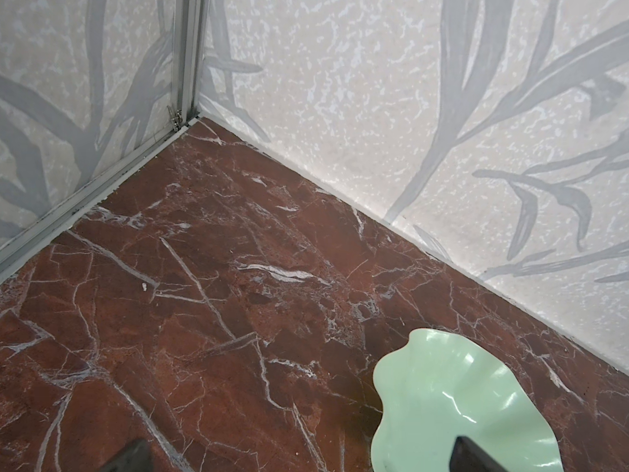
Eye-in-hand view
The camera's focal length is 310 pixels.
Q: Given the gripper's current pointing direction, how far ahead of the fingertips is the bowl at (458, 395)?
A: 211mm.
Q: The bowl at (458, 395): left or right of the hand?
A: Right.
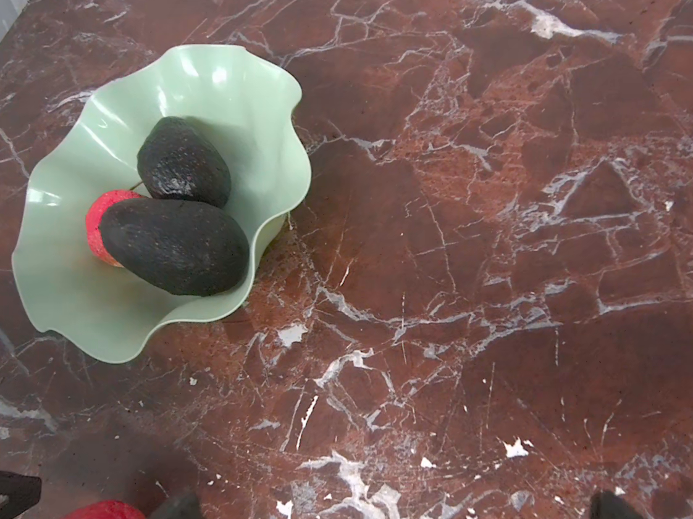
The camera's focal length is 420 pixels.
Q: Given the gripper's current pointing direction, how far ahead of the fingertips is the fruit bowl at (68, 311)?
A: 178mm.
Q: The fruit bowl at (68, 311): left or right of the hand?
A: Left.
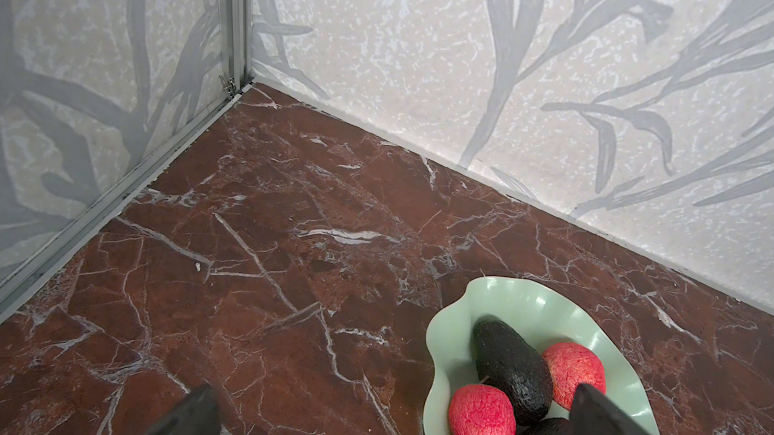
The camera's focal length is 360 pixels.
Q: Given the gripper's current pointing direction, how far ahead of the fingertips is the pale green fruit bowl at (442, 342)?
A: 182mm.
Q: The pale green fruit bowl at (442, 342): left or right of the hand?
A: Right.
